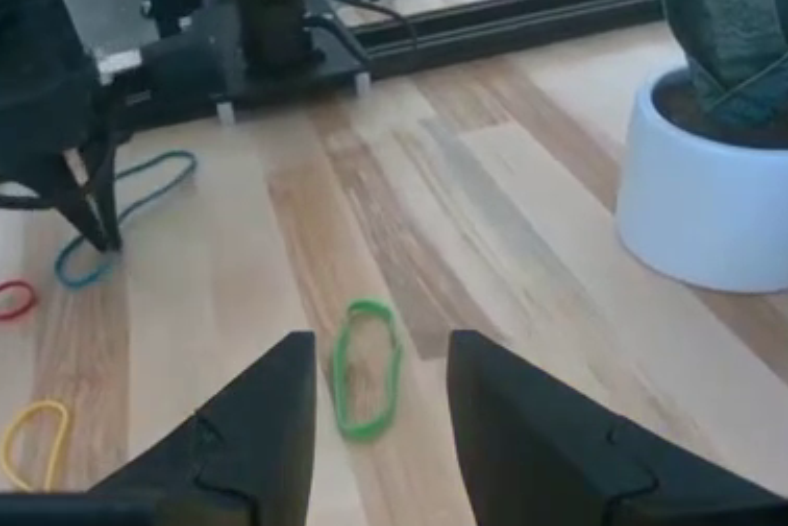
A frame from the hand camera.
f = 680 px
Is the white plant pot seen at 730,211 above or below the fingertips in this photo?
above
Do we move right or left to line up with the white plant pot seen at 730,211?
right
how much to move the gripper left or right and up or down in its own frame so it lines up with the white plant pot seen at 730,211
right 6.5 in, then down 1.3 in
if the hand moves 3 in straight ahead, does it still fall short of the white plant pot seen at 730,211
yes
